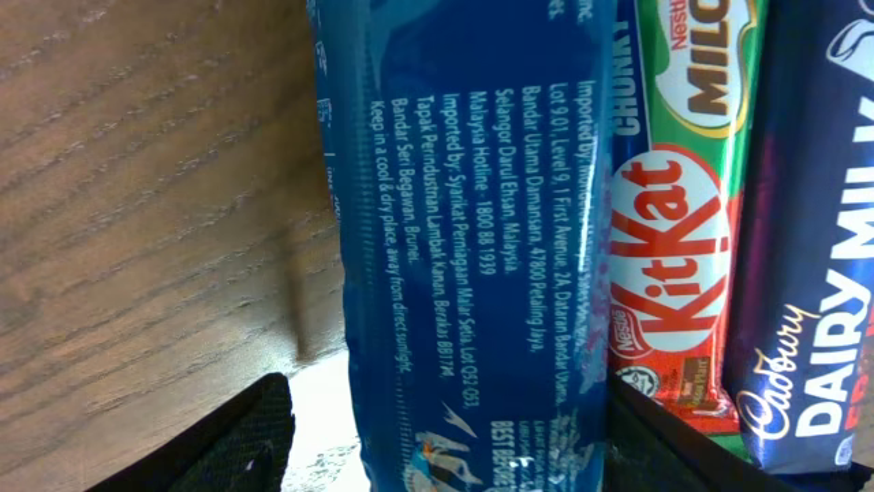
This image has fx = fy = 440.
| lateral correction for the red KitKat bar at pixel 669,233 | right |
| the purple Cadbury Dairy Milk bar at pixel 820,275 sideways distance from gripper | right 0.08 m |
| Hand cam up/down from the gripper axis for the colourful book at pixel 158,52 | colourful book not visible |
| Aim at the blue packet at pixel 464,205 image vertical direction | up |
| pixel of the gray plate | not in frame |
